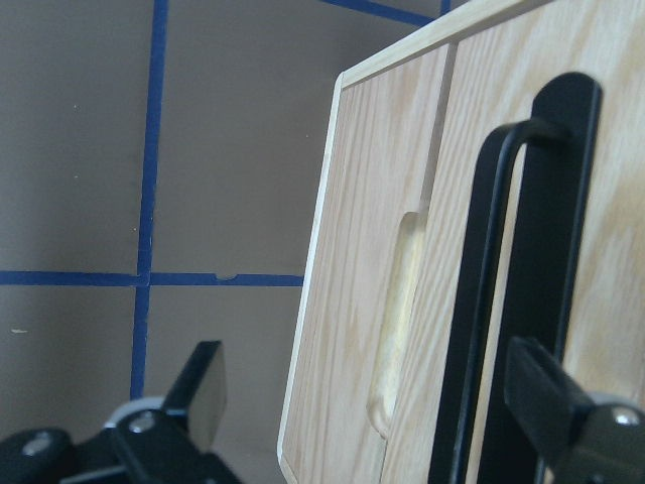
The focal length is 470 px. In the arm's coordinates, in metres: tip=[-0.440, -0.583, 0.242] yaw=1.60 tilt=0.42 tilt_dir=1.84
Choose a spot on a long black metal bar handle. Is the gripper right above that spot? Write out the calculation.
Long black metal bar handle: at (547, 133)
Going straight down, the gripper lands at: (234, 259)
Offset right in the image: about 0.067 m
Offset up in the image: about 0.073 m
Image right, in the arm's axes = (cos(yaw), sin(yaw)) = (cos(1.60), sin(1.60)) = (-0.029, 1.000)
Image up, in the arm's axes = (-sin(yaw), cos(yaw)) = (-1.000, -0.029)
Move = offset right * image right + offset up * image up = 0.067 * (-0.029, 1.000) + 0.073 * (-1.000, -0.029) = (-0.075, 0.065) m
Goal = tip + move = (-0.440, -0.583) + (-0.075, 0.065) = (-0.515, -0.518) m
Length of the move = sqrt((-0.075)^2 + 0.065^2) = 0.099 m
Lined up (within 0.02 m)? 0.099 >= 0.02, so no
